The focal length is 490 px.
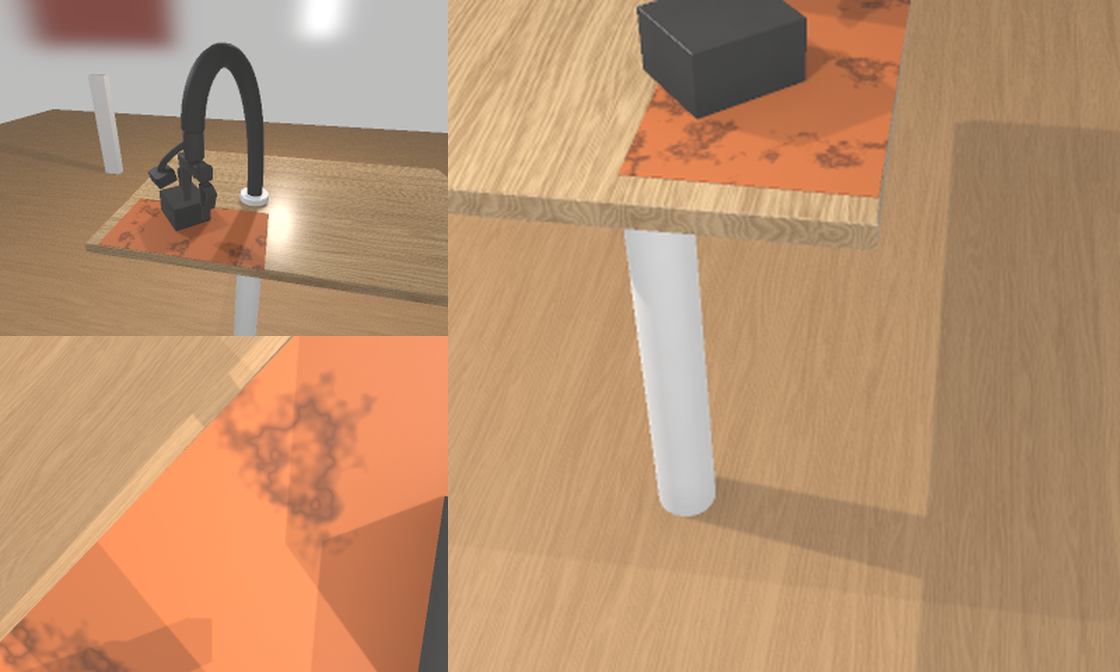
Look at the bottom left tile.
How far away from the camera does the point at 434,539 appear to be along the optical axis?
0.19 m

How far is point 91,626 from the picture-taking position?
21.3 centimetres

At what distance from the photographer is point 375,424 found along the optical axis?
179 mm

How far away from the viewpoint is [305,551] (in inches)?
7.65

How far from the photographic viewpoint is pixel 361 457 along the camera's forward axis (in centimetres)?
18.3

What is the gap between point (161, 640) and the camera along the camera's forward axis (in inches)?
8.31

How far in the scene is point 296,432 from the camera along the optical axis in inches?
7.22

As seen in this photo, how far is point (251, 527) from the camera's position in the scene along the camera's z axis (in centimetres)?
19.4

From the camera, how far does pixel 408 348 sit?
17.1cm
